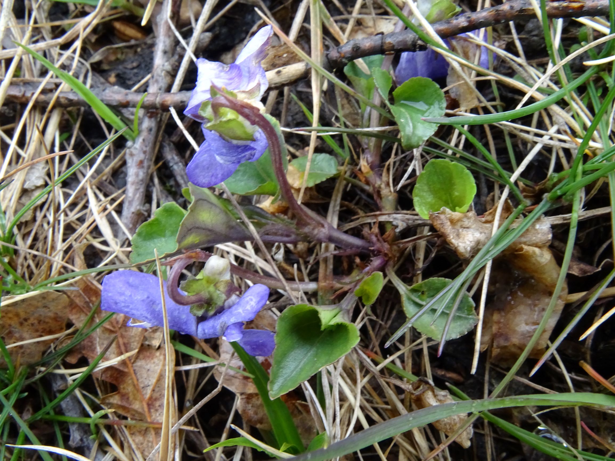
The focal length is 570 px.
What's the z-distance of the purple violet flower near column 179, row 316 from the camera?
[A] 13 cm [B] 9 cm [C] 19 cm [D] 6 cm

D

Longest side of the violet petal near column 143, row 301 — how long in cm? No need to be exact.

1 cm.

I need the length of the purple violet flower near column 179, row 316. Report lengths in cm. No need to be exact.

2 cm.

